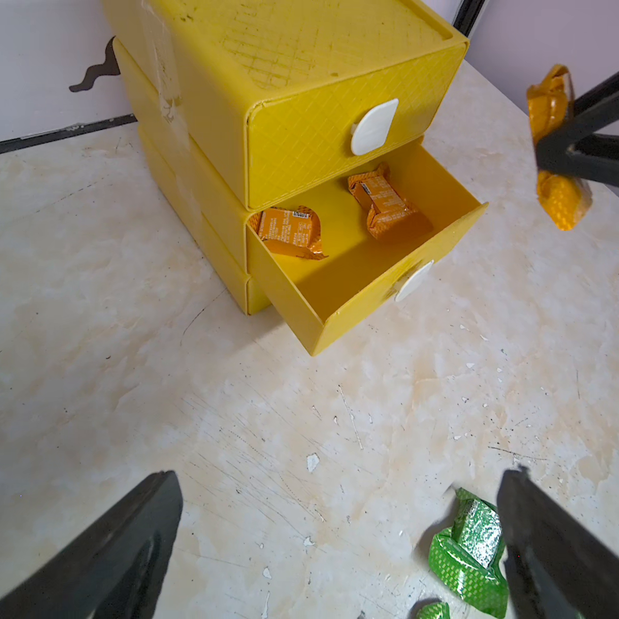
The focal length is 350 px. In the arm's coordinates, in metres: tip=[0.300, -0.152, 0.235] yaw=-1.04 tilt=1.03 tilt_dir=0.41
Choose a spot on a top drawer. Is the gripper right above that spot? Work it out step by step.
Top drawer: at (270, 76)
Where the gripper would land: (279, 512)
Error right in the image ≈ -0.031 m
Error up in the image ≈ 0.178 m
Image right, in the arm's axes = (cos(yaw), sin(yaw)) = (cos(-1.04), sin(-1.04)) = (0.506, -0.862)
Image up, in the arm's axes = (-sin(yaw), cos(yaw)) = (0.862, 0.506)
Move = error right · image right + error up · image up = -0.031 · (0.506, -0.862) + 0.178 · (0.862, 0.506) = (0.138, 0.117) m
Target = tip + move = (0.300, -0.152) + (0.138, 0.117) = (0.438, -0.035) m
Length of the move = √(0.138² + 0.117²) = 0.181 m
Lined up (within 0.02 m)? 0.181 ≥ 0.02, so no
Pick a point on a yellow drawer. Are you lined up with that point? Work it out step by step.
Yellow drawer: at (242, 287)
Where the gripper would land: (279, 512)
Error right in the image ≈ -0.047 m
Error up in the image ≈ 0.157 m
Image right, in the arm's axes = (cos(yaw), sin(yaw)) = (cos(-1.04), sin(-1.04)) = (0.506, -0.862)
Image up, in the arm's axes = (-sin(yaw), cos(yaw)) = (0.862, 0.506)
Move = error right · image right + error up · image up = -0.047 · (0.506, -0.862) + 0.157 · (0.862, 0.506) = (0.112, 0.120) m
Target = tip + move = (0.300, -0.152) + (0.112, 0.120) = (0.412, -0.032) m
Length of the move = √(0.112² + 0.120²) = 0.164 m
Lined up (within 0.02 m)? 0.164 ≥ 0.02, so no
